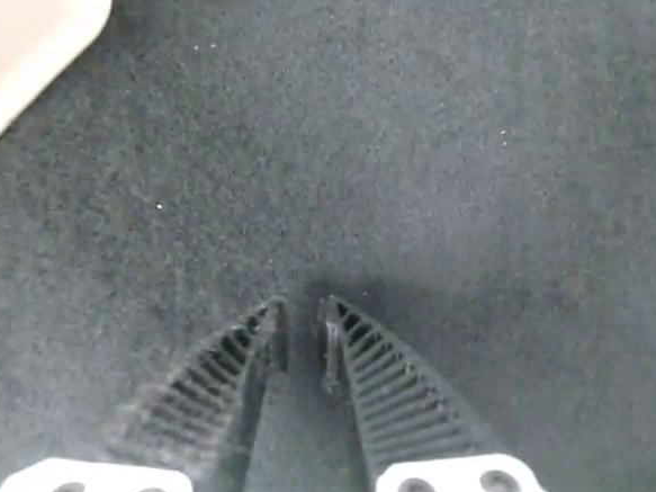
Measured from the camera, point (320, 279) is 14.3 cm away.
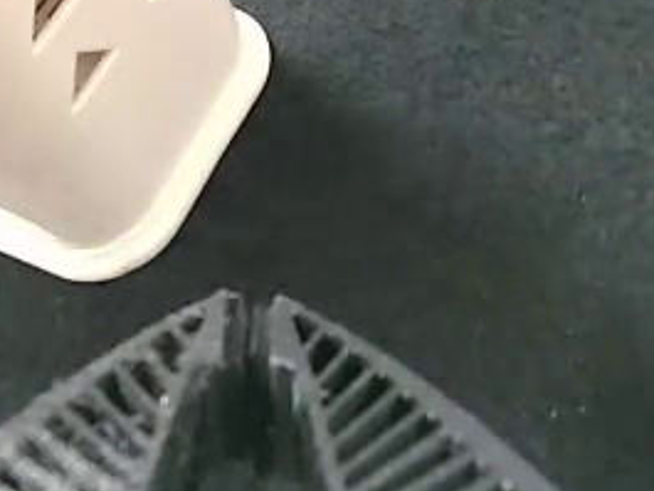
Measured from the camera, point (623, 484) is 17.2 cm away.
